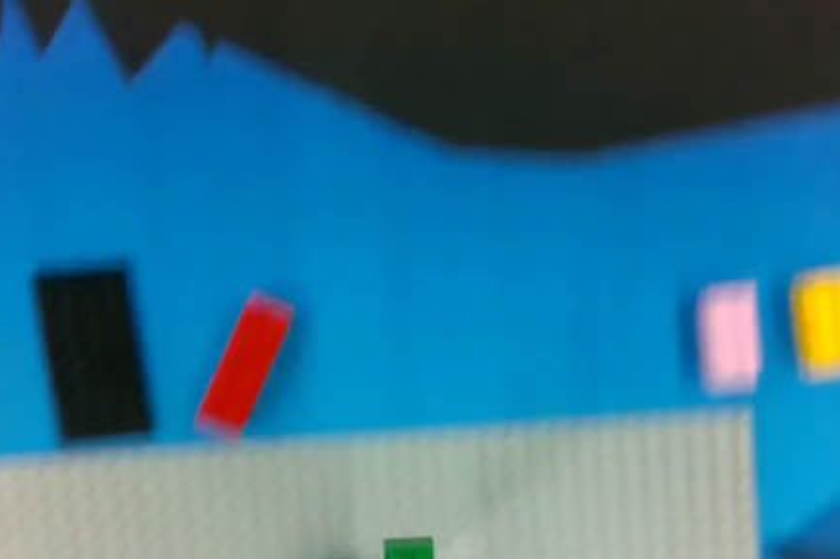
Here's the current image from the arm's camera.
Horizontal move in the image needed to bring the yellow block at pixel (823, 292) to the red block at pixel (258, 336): left.
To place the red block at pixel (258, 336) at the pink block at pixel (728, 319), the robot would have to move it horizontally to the right in the image.
